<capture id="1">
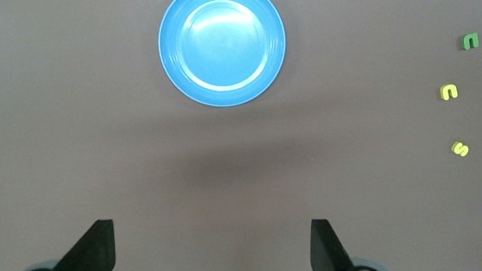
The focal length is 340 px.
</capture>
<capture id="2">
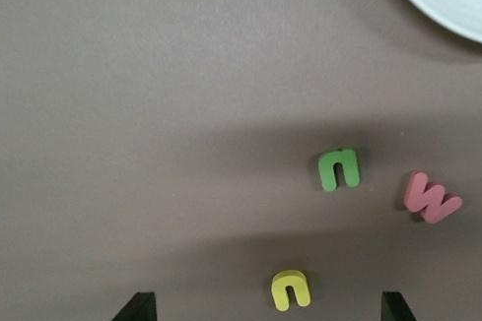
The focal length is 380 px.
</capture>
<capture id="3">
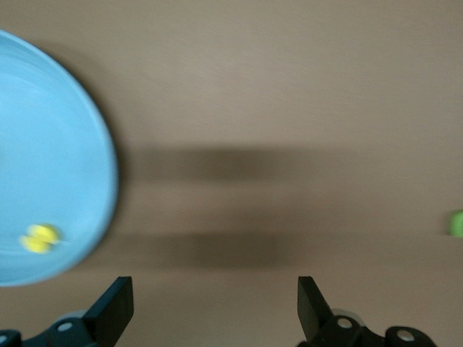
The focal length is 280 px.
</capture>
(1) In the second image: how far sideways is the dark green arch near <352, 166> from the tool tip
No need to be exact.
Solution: right 5 cm
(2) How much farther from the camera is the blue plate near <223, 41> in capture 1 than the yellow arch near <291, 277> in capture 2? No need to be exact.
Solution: 29 cm
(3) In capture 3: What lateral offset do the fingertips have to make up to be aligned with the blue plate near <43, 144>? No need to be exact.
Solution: left 14 cm
